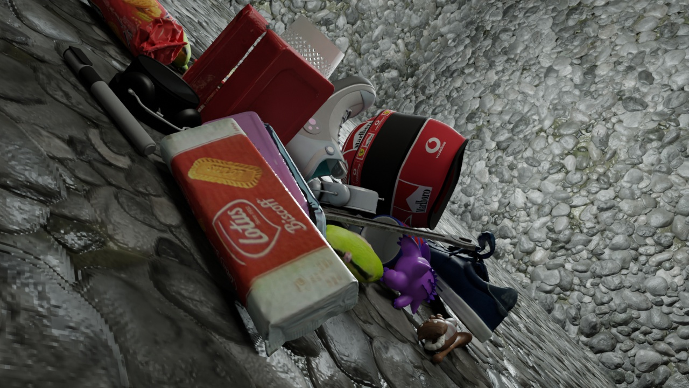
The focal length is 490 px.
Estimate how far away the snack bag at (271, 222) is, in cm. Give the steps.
Endpoints: (206, 123), (316, 329)
Actual size ≈ 19.2 cm
Size in the image = √((316 - 206)² + (329 - 123)²) = 234 px
Distance = focal length · actual size / size in the image = 490 · 19.2 / 234 = 40.2 cm
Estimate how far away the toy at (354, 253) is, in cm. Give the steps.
Endpoints: (332, 224), (376, 281)
Actual size ≈ 8.9 cm
Size in the image = √((376 - 332)² + (281 - 224)²) = 72 px
Distance = focal length · actual size / size in the image = 490 · 8.9 / 72 = 60.6 cm
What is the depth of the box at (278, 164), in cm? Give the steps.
Endpoints: (230, 115), (326, 231)
Actual size ≈ 16.5 cm
Size in the image = √((326 - 230)² + (231 - 115)²) = 151 px
Distance = focal length · actual size / size in the image = 490 · 16.5 / 151 = 53.5 cm
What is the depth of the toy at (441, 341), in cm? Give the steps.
Endpoints: (431, 361), (471, 334)
Actual size ≈ 6.1 cm
Size in the image = √((471 - 431)² + (361 - 334)²) = 48 px
Distance = focal length · actual size / size in the image = 490 · 6.1 / 48 = 62.3 cm
